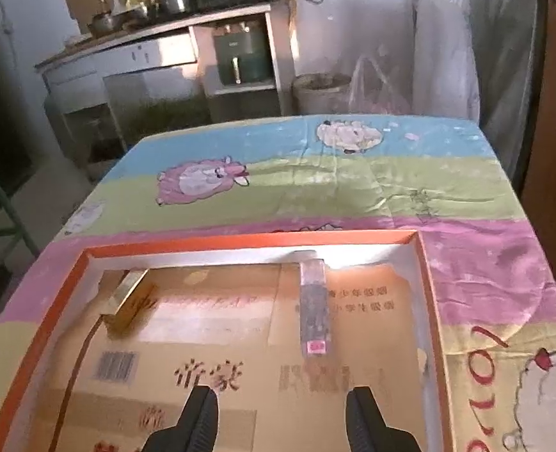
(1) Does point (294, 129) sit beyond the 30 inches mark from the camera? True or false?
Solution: false
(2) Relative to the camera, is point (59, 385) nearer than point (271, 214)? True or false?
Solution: true
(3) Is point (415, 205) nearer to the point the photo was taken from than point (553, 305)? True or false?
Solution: false
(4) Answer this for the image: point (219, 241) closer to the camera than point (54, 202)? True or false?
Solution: true
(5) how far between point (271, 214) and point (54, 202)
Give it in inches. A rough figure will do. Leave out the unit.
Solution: 81
